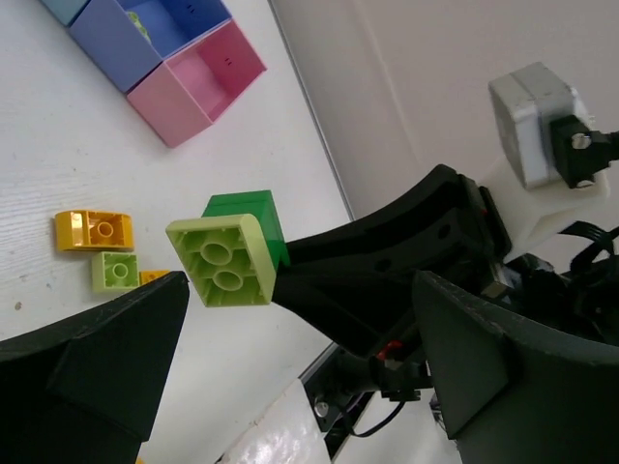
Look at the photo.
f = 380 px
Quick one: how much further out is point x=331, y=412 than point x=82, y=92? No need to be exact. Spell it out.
seventeen centimetres

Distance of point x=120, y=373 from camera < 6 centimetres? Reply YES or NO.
NO

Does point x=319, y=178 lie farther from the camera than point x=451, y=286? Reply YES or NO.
YES

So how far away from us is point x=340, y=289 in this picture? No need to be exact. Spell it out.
twenty centimetres

